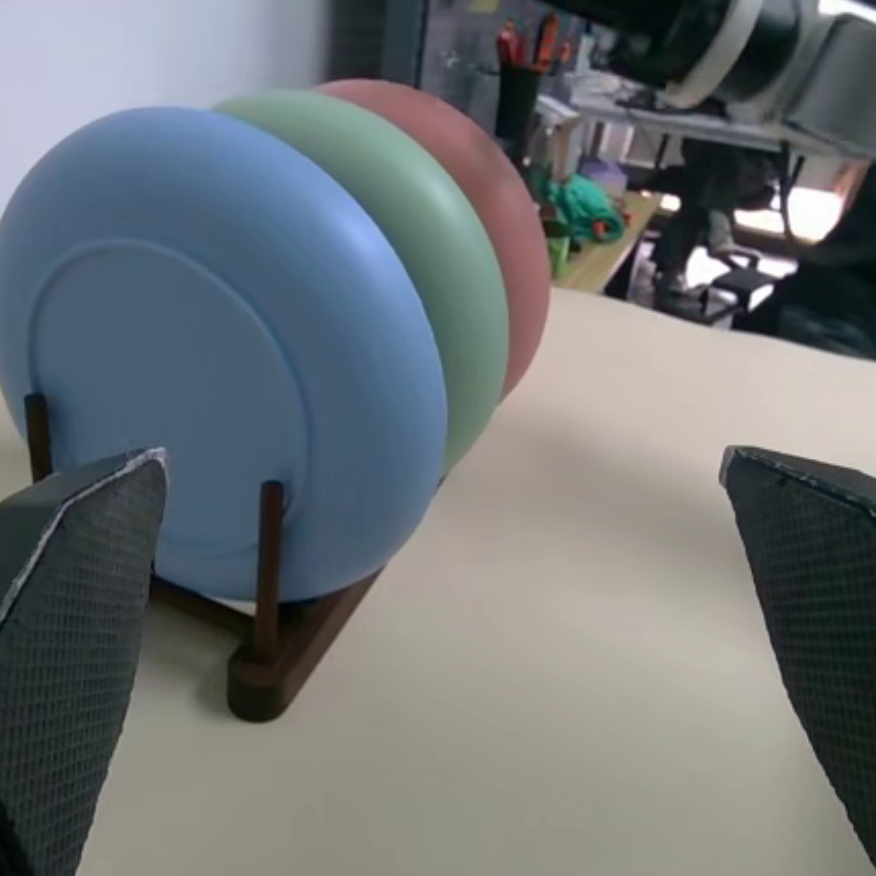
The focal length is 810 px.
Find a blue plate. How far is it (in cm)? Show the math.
Position in the image: (201, 301)
Opposite edges: (40, 161), (403, 540)
Size in the image = sqrt((403 - 40)^2 + (540 - 161)^2) = 525 px
Actual size ≈ 17.2 cm
Depth = focal length * actual size / size in the image = 810 * 17.2 / 525 = 26.5 cm
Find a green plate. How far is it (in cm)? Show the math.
Position in the image: (401, 186)
Opposite edges: (304, 93), (497, 399)
Size in the image = sqrt((497 - 304)^2 + (399 - 93)^2) = 362 px
Actual size ≈ 13.7 cm
Depth = focal length * actual size / size in the image = 810 * 13.7 / 362 = 30.7 cm
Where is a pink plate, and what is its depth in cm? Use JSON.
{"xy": [450, 137], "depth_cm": 33.8}
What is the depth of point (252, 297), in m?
0.241
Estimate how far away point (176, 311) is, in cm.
25.3
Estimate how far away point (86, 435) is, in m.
0.293
